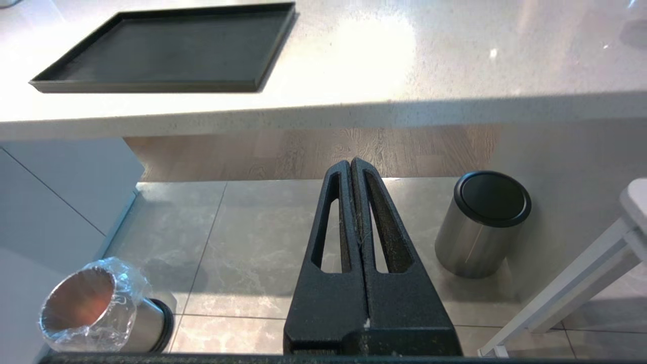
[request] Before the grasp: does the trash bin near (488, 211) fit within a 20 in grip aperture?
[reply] Yes.
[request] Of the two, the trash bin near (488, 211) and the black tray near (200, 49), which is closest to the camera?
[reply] The black tray.
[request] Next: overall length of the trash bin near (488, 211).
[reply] 345 mm.
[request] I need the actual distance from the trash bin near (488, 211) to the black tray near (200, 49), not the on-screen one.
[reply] 780 mm.
